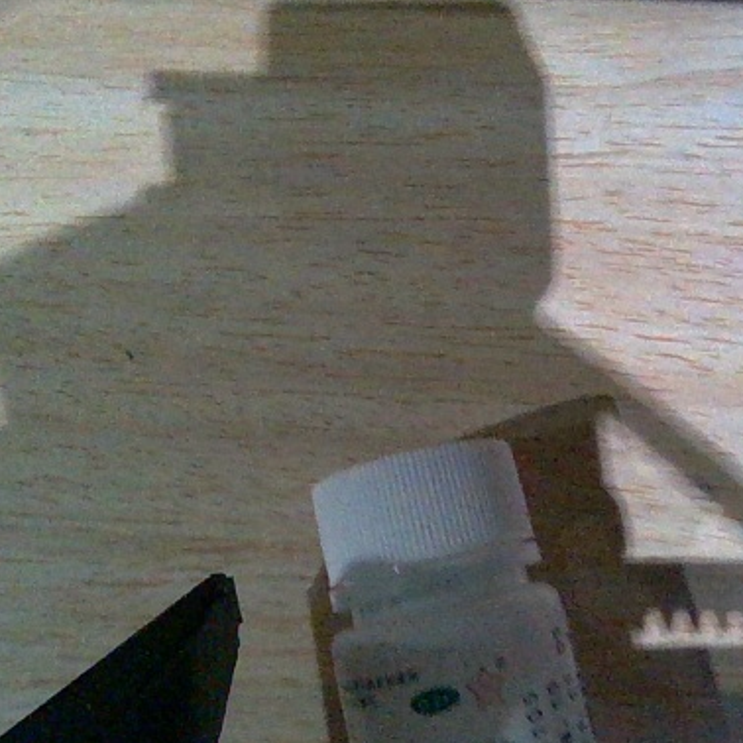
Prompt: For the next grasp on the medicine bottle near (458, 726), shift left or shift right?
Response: left

